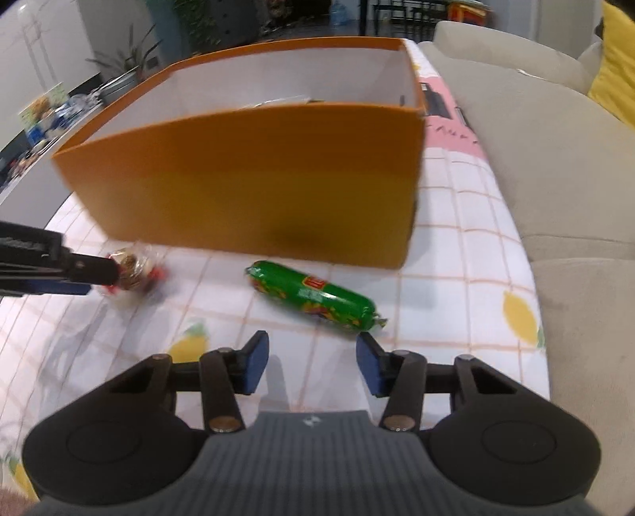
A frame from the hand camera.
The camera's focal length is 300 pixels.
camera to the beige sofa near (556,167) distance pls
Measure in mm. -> 272
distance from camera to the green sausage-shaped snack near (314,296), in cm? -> 16.5
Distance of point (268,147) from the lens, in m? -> 0.139
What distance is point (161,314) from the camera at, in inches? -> 7.9
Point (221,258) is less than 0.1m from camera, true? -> nope
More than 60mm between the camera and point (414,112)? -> yep
